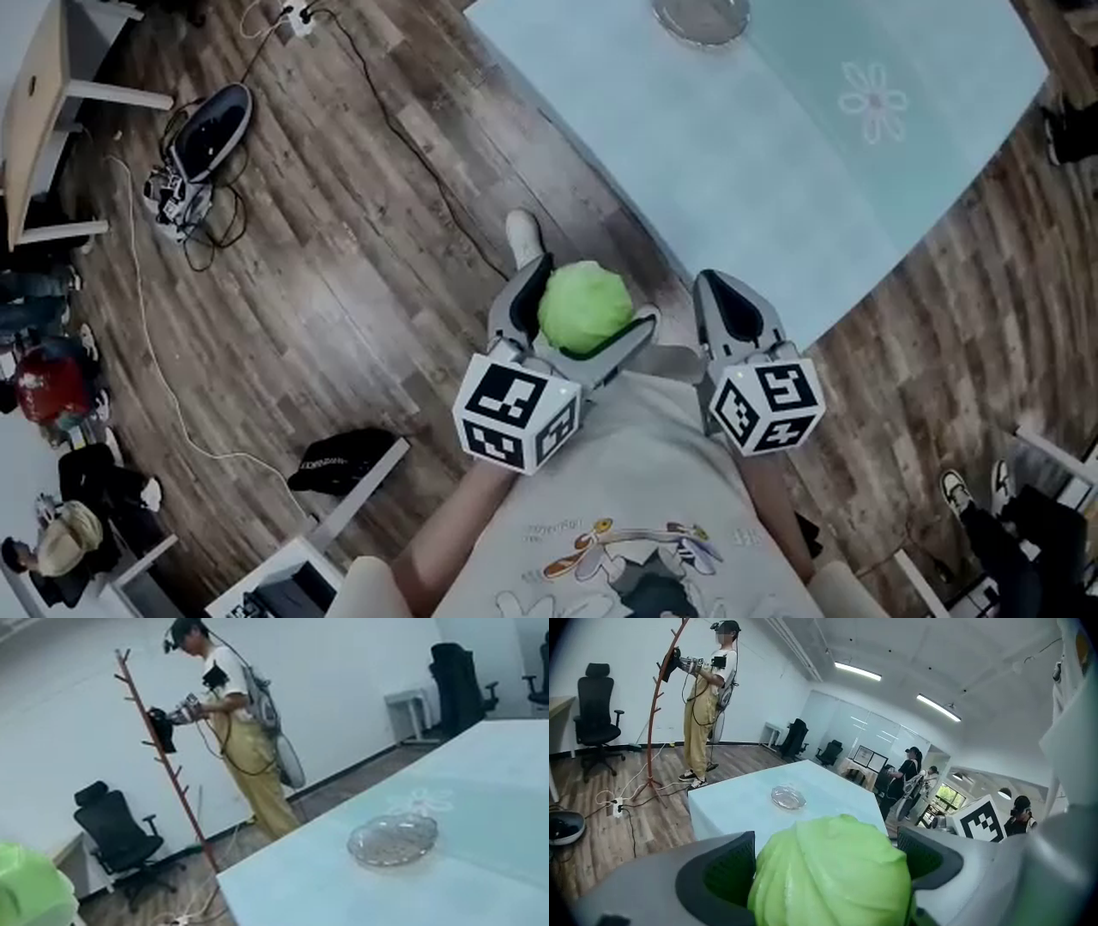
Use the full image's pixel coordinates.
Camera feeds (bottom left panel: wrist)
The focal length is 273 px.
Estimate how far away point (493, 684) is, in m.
2.355
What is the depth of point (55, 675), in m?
2.374
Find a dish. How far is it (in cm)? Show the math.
Pixel: (393, 838)
Edge pixels: (347, 844), (438, 835)
Span in the image = √((438 - 347)² + (844 - 835)²) = 91 px
True span ≈ 16.3 cm
Depth = focal length · true span / span in the image = 273 · 16.3 / 91 = 48.9 cm
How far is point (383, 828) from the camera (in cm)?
50.1
